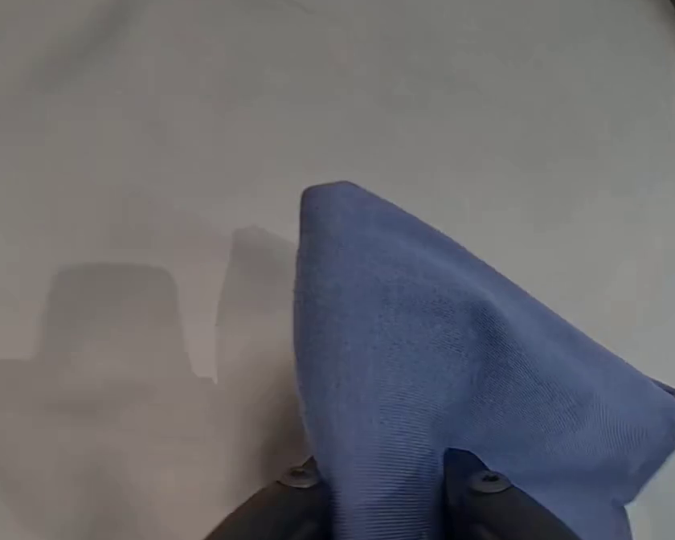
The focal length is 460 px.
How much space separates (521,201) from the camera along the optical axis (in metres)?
0.28

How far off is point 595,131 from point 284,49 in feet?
0.96

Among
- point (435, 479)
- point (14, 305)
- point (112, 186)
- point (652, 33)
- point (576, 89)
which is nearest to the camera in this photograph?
point (435, 479)

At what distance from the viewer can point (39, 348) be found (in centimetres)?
14.8

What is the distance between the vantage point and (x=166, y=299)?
17.4 cm

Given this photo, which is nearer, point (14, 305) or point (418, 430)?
point (418, 430)

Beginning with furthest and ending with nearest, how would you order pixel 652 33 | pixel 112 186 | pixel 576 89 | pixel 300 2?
1. pixel 652 33
2. pixel 576 89
3. pixel 300 2
4. pixel 112 186

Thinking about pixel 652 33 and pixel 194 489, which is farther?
pixel 652 33

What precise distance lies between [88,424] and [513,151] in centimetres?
29.2

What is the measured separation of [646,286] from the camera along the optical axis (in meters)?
0.31

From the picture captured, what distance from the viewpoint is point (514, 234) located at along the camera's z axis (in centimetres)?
26.3

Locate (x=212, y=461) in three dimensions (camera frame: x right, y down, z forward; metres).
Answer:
(-0.048, 0.071, 0.160)

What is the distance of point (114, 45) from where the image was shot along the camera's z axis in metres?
0.20

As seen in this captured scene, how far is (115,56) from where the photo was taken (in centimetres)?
19.6

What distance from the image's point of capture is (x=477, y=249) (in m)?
0.25

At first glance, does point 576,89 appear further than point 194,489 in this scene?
Yes

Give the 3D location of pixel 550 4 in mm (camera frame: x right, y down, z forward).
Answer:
(236, -308, 427)

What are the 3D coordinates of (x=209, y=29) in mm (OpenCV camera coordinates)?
(-74, -129, 223)

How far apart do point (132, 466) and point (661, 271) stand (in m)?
0.40

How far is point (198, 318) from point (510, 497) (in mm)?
133

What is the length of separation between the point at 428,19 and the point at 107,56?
23.1 cm

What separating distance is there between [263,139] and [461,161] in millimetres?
123

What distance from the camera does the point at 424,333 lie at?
0.375 feet
